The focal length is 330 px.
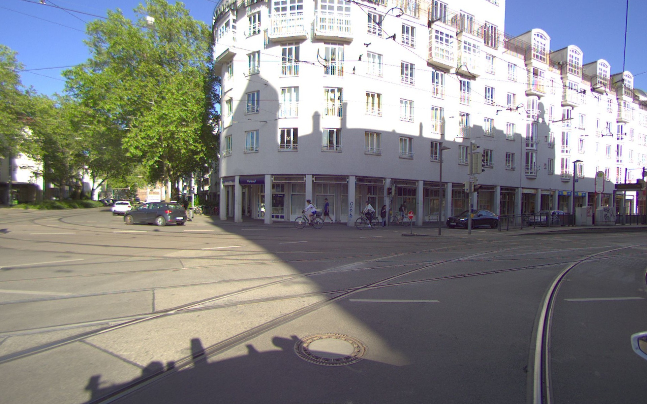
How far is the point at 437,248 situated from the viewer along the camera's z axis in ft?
31.6

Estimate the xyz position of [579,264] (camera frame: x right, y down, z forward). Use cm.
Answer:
(579, 132, 759)

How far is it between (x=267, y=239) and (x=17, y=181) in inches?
2806

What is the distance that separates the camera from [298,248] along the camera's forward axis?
28.3 ft

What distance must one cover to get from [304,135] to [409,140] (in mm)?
8587

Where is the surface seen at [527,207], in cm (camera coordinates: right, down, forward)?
(2373, 40, 3912)

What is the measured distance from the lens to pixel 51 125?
130 ft

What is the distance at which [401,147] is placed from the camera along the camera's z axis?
1005 inches

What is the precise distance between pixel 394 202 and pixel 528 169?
1709cm

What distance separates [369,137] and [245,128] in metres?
9.20

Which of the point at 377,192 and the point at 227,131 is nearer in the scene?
the point at 227,131

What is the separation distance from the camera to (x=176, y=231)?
40.8ft

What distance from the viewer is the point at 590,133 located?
40.0 metres

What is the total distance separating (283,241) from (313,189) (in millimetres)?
16086

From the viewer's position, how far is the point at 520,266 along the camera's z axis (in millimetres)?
7125

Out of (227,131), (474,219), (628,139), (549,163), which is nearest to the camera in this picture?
(474,219)

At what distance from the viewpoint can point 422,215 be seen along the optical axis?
100ft

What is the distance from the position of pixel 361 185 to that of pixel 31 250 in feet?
73.8

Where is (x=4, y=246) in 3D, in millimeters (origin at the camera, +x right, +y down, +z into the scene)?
(-7060, 881, 7289)

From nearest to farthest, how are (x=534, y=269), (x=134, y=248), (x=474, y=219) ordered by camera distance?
(x=534, y=269) → (x=134, y=248) → (x=474, y=219)

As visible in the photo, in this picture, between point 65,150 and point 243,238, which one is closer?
point 243,238

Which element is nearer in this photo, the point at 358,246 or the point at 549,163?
the point at 358,246

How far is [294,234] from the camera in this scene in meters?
12.9
